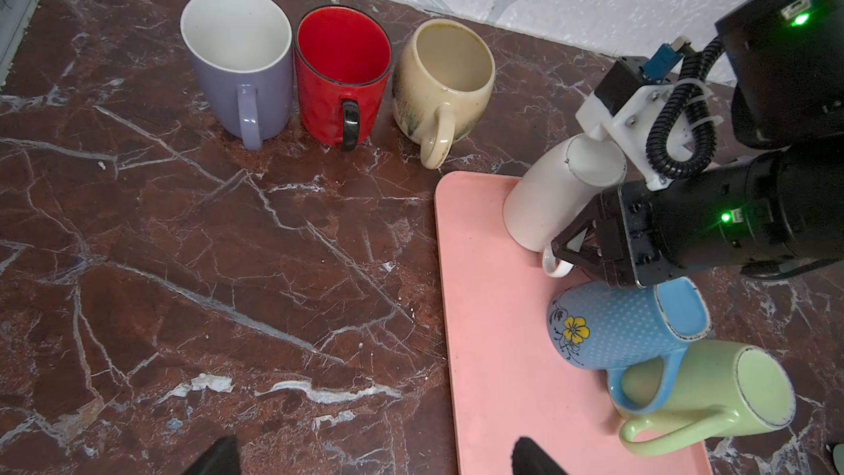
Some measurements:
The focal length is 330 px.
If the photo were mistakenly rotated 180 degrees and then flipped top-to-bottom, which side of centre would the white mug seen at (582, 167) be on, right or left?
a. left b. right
a. left
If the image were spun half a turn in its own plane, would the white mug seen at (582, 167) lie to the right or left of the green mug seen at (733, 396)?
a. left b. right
b. right
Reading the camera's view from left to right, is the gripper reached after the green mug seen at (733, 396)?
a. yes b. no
b. no
